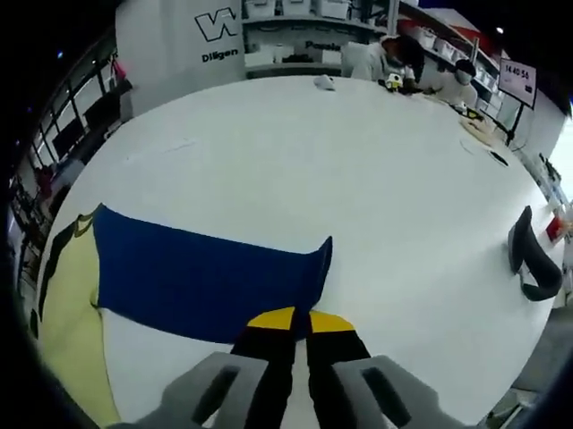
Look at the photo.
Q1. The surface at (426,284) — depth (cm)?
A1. 15.5 centimeters, roughly.

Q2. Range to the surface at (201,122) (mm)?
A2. The surface at (201,122) sits about 380 millimeters away.

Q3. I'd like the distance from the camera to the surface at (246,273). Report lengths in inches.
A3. Looks like 6.3 inches.

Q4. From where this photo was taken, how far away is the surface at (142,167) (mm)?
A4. Around 288 millimeters.

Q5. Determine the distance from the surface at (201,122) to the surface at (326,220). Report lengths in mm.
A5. roughly 406 millimeters

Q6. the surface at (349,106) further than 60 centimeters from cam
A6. no

